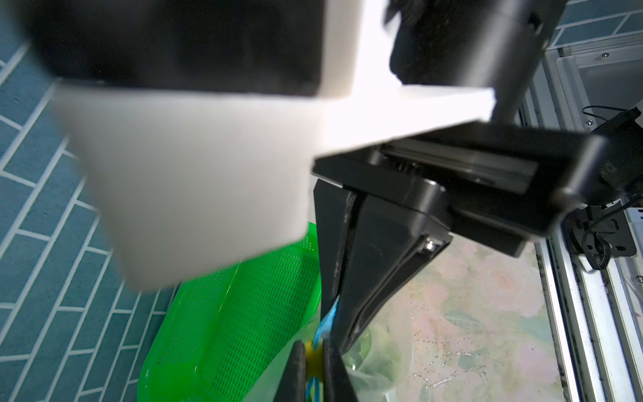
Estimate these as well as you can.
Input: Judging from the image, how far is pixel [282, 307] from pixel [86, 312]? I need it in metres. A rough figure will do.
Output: Approximately 0.32 m.
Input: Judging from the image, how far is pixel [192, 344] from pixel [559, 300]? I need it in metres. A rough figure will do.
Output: Approximately 0.62 m.
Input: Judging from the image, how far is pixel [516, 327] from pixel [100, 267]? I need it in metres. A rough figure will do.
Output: Approximately 0.68 m.
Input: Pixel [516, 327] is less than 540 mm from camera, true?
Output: yes
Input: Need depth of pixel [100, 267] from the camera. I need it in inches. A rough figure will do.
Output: Depth: 15 in.
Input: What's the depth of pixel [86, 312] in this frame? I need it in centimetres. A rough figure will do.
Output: Roughly 37 cm.
